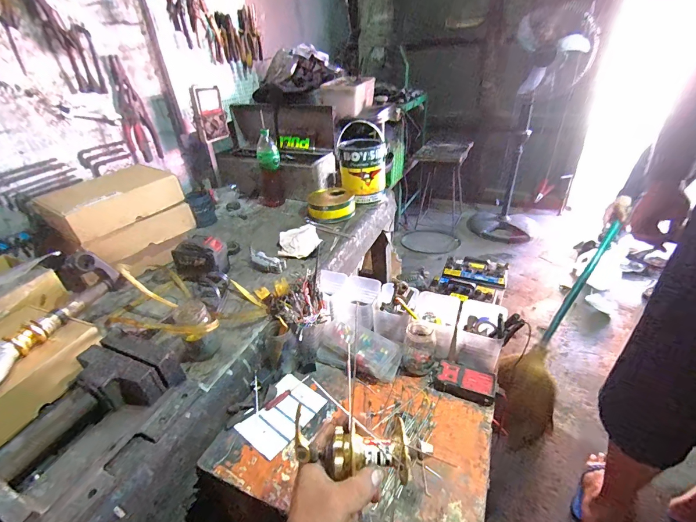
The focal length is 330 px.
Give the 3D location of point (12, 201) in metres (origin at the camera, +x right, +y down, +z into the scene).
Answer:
(-0.829, -0.147, 0.824)

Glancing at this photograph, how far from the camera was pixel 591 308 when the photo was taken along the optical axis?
59.14 inches

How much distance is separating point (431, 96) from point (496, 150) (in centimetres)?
62.7

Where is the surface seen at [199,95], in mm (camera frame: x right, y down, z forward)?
(-487, -544, 1093)

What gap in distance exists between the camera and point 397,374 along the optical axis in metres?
0.680

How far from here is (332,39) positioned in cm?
190.0

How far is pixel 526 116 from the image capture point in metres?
1.789

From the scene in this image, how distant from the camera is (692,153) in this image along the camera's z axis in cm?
58.5

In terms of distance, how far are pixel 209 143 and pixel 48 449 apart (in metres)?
0.993

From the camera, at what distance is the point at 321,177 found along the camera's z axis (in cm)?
128.4

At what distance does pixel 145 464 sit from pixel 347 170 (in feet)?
3.166

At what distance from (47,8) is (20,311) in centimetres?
68.8

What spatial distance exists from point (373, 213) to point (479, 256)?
979 millimetres

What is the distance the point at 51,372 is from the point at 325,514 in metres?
0.548

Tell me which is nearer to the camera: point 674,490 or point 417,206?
point 674,490

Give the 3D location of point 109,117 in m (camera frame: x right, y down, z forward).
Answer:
(-0.697, -0.421, 0.975)

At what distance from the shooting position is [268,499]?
508 millimetres

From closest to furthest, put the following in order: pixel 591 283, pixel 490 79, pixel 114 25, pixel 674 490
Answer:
pixel 674 490
pixel 114 25
pixel 591 283
pixel 490 79

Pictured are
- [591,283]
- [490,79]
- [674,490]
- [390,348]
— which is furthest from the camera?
[490,79]

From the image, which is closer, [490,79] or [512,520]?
[512,520]

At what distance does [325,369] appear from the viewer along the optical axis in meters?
0.698

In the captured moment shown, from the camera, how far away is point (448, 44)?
211.3 centimetres

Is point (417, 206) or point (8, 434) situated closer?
point (8, 434)
